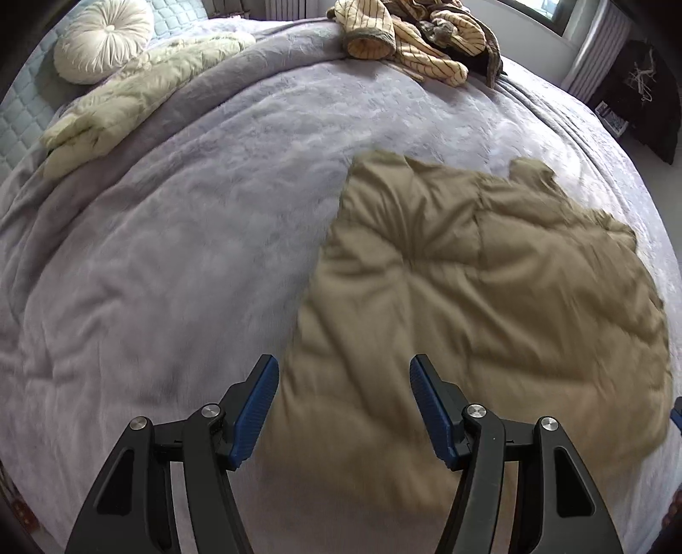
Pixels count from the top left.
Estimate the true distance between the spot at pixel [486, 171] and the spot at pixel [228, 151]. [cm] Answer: Somewhere around 32.8 cm.
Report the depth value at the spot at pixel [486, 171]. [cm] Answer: The depth is 27.8 cm.
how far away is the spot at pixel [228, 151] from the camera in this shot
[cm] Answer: 28.0 cm, roughly.
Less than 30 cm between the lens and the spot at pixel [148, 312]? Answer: Yes.
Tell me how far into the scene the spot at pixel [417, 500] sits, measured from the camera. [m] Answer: Around 0.115 m.
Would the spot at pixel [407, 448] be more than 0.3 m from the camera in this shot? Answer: No.
